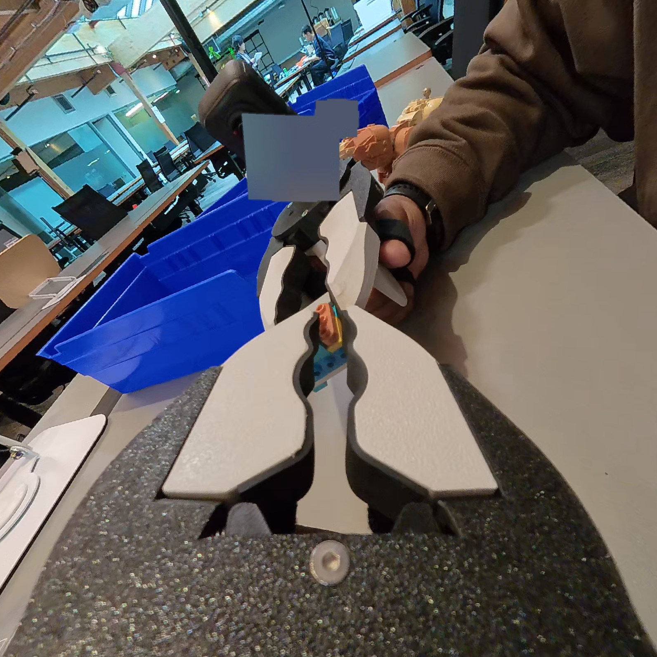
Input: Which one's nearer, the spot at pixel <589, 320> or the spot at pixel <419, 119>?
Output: the spot at pixel <589, 320>
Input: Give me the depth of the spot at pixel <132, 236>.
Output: about 2.06 metres
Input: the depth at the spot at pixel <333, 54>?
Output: about 4.77 metres
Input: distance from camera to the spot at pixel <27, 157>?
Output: about 4.68 metres
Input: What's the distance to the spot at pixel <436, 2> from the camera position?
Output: about 3.24 metres
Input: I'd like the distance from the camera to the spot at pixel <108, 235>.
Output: about 2.54 metres
